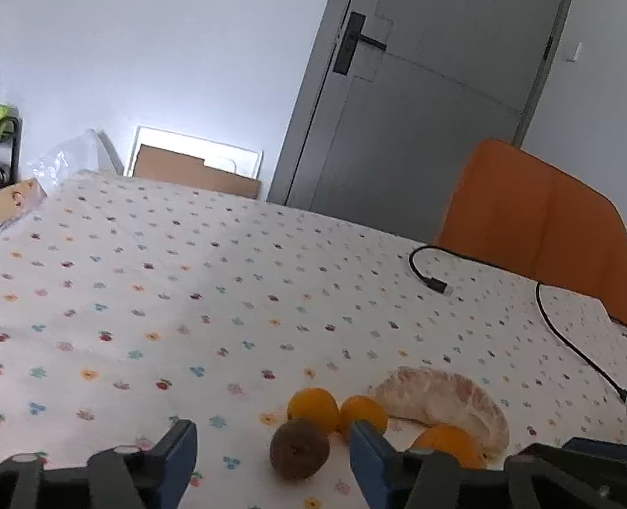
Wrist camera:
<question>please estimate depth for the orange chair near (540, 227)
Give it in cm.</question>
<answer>79 cm</answer>
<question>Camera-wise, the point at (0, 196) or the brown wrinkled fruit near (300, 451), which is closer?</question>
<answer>the brown wrinkled fruit near (300, 451)</answer>
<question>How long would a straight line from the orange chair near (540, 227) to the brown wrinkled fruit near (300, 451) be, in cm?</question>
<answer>76 cm</answer>
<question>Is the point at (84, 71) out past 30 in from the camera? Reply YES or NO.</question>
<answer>YES</answer>
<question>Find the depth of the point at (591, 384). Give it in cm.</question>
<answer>36 cm</answer>
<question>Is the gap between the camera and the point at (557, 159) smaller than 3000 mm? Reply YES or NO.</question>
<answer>YES</answer>
